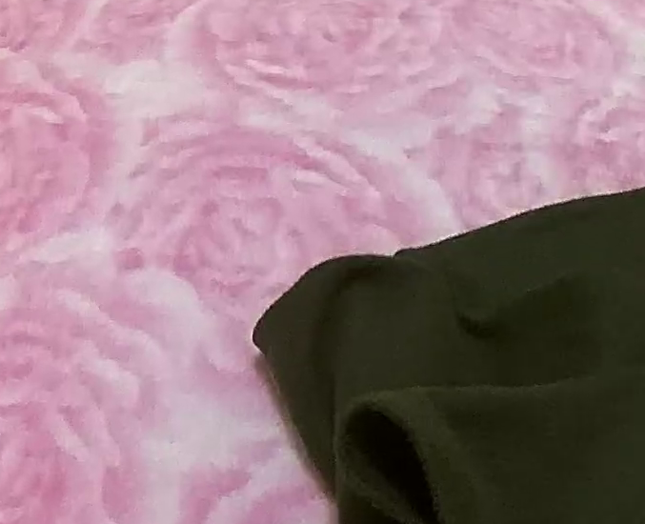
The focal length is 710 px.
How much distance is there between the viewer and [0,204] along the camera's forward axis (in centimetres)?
28.0

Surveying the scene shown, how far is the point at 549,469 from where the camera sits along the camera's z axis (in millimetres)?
172

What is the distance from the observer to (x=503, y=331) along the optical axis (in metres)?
0.21

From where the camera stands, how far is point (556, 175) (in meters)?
0.29

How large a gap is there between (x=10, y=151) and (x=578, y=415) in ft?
0.86

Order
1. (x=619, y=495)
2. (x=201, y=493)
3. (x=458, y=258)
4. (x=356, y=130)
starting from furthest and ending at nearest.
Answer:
1. (x=356, y=130)
2. (x=458, y=258)
3. (x=201, y=493)
4. (x=619, y=495)

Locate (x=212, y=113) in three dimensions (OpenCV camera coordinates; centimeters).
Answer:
(-5.0, -6.6, 31.0)

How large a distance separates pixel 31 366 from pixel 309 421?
4.00 inches

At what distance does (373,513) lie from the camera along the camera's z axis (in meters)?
0.16

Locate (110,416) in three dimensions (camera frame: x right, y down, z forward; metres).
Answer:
(-0.069, 0.046, 0.217)

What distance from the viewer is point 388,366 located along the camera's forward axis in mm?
196

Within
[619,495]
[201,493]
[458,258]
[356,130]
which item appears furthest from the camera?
[356,130]

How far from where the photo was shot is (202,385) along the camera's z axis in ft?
0.74

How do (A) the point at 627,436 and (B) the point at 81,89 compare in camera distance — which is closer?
(A) the point at 627,436

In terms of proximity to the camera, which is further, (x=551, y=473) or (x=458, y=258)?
(x=458, y=258)

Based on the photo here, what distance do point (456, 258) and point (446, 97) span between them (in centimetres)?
10.4

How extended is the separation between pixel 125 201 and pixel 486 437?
0.571 ft

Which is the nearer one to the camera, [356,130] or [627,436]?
[627,436]

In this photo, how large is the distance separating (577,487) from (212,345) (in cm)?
12.5

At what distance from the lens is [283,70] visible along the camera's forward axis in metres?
0.33

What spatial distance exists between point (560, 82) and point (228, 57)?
0.531ft

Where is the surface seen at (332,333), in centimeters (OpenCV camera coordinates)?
(0.3, 2.1, 20.7)

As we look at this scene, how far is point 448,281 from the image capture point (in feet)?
0.72
